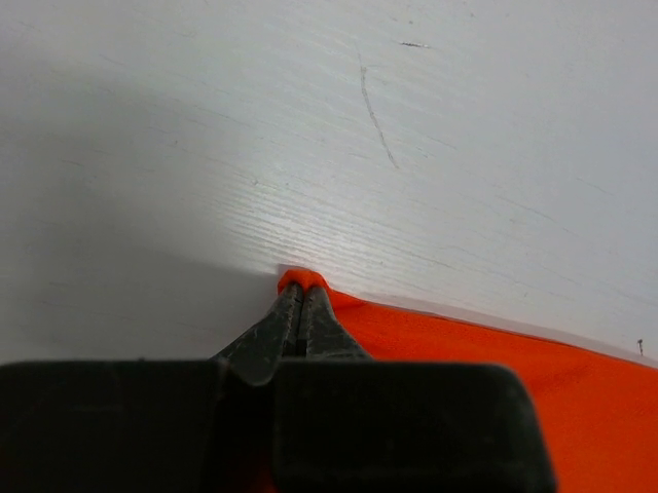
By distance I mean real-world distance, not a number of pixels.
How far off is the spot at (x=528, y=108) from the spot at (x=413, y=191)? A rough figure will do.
About 7 centimetres.
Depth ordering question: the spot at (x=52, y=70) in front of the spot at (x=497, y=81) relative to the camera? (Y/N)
Y.
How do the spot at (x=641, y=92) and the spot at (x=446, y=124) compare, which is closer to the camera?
The spot at (x=446, y=124).
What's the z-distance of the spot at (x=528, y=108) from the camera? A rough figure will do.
About 17 centimetres.
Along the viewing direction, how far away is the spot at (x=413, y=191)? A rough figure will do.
About 16 centimetres.
